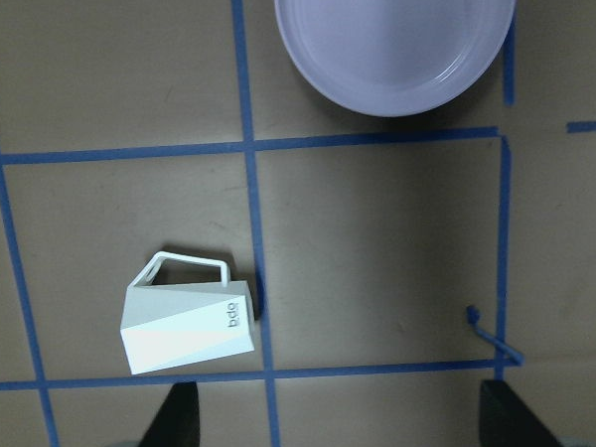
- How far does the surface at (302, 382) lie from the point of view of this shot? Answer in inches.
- About 19.0 in from the camera.
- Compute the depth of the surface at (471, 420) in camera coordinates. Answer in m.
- Approximately 0.494 m.
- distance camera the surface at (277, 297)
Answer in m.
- Roughly 0.461 m from the viewpoint.
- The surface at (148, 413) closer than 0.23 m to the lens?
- no
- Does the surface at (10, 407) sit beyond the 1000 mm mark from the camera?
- no
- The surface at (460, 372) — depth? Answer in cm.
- Approximately 48.0 cm.
